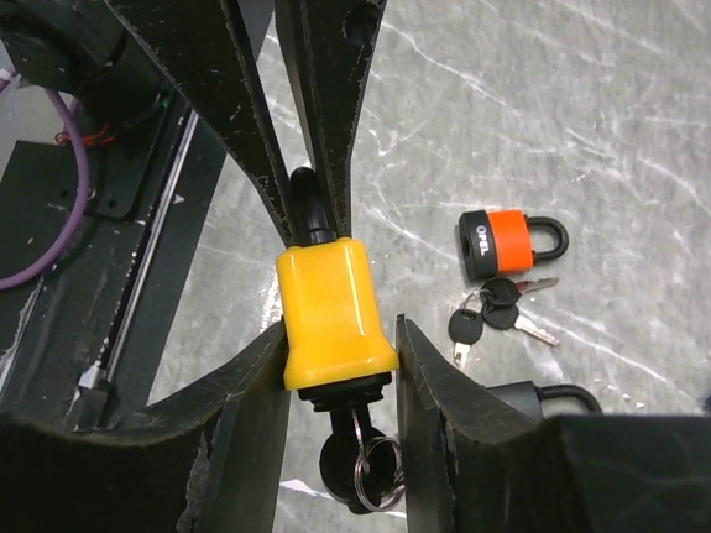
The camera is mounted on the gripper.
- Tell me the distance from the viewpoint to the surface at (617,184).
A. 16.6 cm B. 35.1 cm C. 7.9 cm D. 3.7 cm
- B
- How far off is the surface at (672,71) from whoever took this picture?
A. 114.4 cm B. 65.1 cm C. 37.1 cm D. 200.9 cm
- C
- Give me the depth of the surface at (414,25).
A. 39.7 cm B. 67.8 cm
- A
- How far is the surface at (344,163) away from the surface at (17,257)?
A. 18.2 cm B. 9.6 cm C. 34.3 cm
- C
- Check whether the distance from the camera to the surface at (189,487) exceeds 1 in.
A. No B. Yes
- B
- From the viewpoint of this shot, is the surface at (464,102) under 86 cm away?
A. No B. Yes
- B
